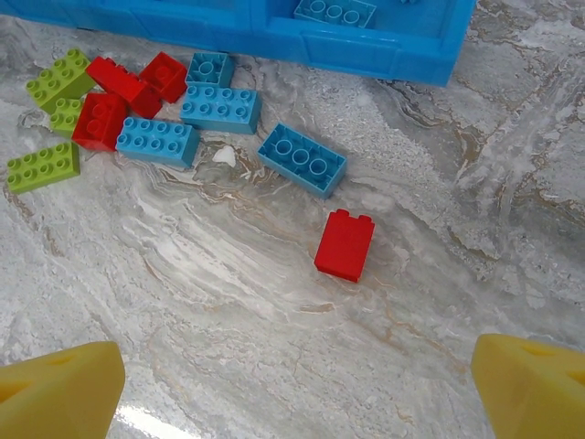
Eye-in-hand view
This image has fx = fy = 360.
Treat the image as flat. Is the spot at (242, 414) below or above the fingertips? In the image, the spot at (242, 414) is below the fingertips.
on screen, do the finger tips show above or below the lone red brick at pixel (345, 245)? The finger tips appear below the lone red brick at pixel (345, 245) in the photo.
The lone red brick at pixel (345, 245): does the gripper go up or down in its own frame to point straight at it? Go down.
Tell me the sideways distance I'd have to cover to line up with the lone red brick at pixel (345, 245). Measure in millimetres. Close to 34 mm to the right.
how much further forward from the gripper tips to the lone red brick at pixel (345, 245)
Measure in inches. 5.5 in in the pointing direction.
